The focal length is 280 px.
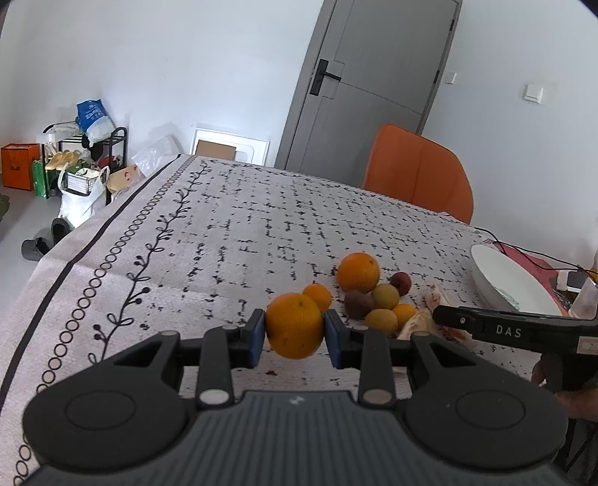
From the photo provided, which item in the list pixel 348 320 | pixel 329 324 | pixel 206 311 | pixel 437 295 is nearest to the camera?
pixel 329 324

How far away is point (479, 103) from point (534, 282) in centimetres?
126.5

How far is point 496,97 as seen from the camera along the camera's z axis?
98.3 cm

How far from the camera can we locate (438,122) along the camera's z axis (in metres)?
1.471

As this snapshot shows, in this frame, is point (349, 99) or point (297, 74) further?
point (349, 99)

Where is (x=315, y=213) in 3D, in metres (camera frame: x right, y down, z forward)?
(0.025, -0.051, 0.386)

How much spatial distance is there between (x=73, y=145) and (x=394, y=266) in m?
1.956

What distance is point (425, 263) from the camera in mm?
356

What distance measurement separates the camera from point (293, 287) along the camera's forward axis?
245 millimetres

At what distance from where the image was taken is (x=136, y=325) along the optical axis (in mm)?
162

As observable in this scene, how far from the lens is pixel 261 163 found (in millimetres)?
1661

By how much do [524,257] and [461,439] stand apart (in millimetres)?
864

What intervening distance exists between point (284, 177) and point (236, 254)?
269mm

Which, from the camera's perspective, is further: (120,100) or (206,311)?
(120,100)

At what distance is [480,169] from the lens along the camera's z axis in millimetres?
1129

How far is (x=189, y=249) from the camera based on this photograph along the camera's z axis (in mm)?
241

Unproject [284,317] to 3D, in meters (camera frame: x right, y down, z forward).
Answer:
(-0.006, 0.032, 0.130)

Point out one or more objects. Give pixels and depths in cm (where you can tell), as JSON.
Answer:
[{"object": "grey door", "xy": [374, 82], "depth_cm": 145.2}, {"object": "black cable", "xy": [541, 254]}, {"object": "plate", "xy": [505, 277], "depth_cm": 38.1}, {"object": "rack", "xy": [117, 140], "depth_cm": 135.9}]
